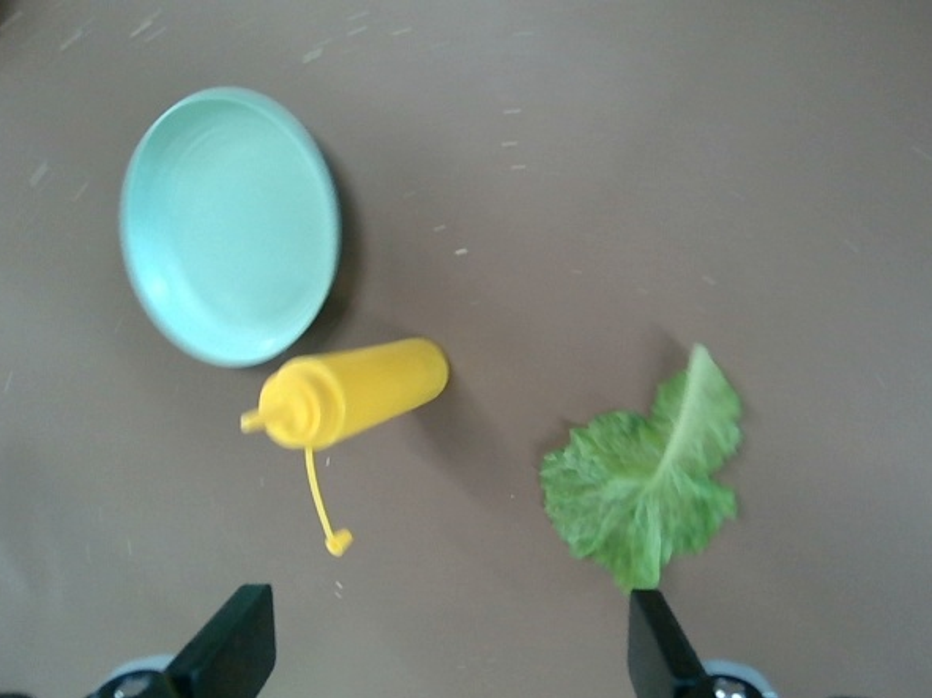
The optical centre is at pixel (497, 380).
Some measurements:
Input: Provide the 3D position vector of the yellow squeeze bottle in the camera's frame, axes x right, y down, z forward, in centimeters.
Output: (-8.9, 1.0, 30.6)
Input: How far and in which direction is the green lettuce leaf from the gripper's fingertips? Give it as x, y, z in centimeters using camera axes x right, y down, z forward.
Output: (9.9, 1.6, 22.6)
